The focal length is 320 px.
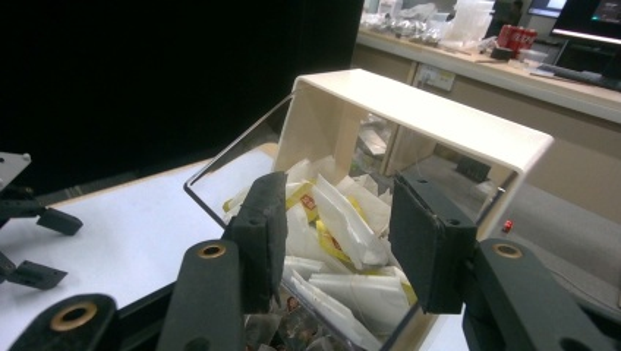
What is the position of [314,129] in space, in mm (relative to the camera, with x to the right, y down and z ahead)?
(3, -33, 228)

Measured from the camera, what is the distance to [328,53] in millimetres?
1183

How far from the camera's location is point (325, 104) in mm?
227

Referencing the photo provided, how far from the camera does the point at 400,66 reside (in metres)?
1.565

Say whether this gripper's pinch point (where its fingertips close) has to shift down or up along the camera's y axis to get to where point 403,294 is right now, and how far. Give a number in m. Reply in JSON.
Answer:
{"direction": "down", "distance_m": 0.041}

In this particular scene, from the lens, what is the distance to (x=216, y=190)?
0.597 ft

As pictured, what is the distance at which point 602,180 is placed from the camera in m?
1.175

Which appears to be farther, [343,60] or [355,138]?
[343,60]

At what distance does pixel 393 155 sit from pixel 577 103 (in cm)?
129.9

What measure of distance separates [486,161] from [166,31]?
35.50 inches

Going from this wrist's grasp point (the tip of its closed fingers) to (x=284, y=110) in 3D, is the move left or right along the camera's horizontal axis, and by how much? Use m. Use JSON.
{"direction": "left", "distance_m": 0.025}

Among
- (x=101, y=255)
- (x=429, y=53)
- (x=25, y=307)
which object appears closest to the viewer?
(x=25, y=307)

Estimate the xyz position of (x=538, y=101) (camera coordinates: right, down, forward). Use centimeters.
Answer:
(88.8, -28.7, 122.9)

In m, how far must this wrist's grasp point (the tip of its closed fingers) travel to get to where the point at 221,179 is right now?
0.095

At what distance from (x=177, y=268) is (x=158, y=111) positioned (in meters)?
0.681

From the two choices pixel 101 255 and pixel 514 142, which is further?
pixel 101 255

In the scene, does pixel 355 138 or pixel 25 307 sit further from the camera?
pixel 25 307

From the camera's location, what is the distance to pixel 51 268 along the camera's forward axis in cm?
31.6

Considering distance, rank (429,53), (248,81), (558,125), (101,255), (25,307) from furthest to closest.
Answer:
1. (429,53)
2. (558,125)
3. (248,81)
4. (101,255)
5. (25,307)

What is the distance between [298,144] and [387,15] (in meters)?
1.678

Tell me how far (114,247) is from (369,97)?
1.173ft

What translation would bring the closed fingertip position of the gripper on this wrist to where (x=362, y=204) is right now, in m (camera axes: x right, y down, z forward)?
(0.025, 0.012, 0.094)

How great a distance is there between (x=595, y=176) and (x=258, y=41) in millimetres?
1320

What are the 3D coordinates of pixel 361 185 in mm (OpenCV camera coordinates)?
(36, 7, 226)

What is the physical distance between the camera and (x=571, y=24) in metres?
1.369

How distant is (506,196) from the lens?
0.132m

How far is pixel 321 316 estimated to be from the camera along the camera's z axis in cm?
11.7
